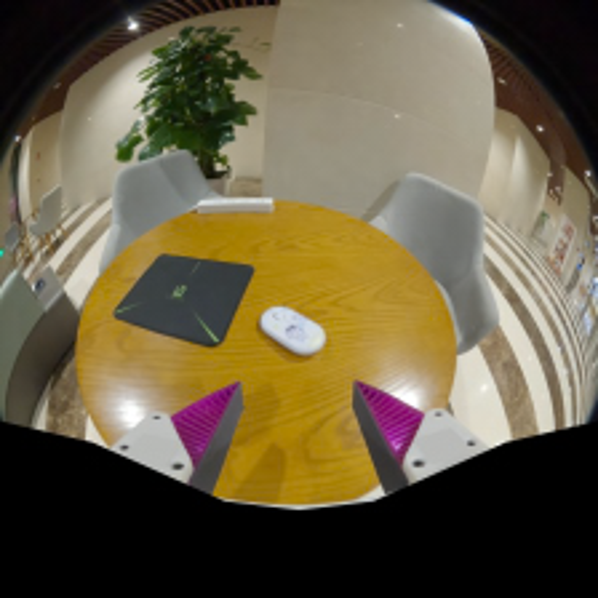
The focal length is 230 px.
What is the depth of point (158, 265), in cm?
45.5
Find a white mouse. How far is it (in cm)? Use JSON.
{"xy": [294, 329], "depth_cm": 34.3}
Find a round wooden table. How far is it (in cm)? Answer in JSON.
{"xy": [348, 268], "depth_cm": 50.3}
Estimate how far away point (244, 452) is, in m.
0.231
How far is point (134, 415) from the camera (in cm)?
23.3
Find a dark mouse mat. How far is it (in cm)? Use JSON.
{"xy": [185, 292], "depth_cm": 40.6}
